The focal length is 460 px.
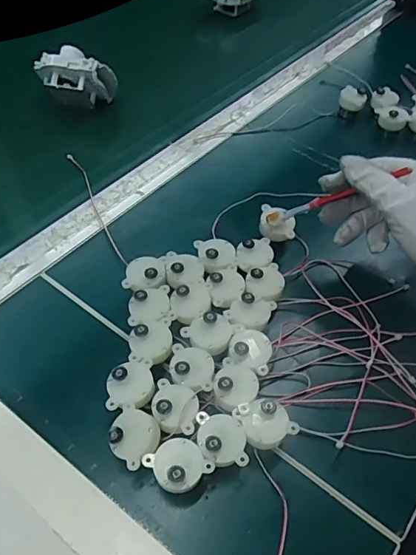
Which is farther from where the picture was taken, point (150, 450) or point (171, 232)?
point (171, 232)

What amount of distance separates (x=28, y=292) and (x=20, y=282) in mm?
13

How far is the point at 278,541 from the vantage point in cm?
27.5

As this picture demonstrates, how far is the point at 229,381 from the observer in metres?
0.312

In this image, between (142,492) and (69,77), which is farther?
(69,77)

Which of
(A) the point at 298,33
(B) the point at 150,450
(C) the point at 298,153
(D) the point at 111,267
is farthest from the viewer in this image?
(A) the point at 298,33

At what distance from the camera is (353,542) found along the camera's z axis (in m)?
0.278

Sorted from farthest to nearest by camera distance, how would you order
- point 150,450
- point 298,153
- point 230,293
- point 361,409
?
point 298,153 → point 230,293 → point 361,409 → point 150,450

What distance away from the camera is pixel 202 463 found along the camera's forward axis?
285mm

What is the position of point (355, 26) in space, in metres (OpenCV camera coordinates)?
(0.222, -0.376, 0.716)

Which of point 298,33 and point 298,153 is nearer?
point 298,153

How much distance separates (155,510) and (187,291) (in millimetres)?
161

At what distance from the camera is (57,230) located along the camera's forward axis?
0.445 meters

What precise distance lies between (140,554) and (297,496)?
0.349 ft

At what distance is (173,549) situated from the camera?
27.4 cm

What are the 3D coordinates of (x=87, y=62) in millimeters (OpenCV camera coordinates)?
(-132, -236, 530)

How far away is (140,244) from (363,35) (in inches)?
20.55

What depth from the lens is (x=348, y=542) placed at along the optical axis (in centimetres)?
27.8

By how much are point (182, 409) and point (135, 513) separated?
7.2cm

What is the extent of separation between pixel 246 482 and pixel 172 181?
0.318m

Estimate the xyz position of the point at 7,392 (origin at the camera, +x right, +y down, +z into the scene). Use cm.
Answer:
(-14.9, 8.5, 33.9)

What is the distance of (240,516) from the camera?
287mm

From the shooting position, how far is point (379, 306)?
1.411 feet
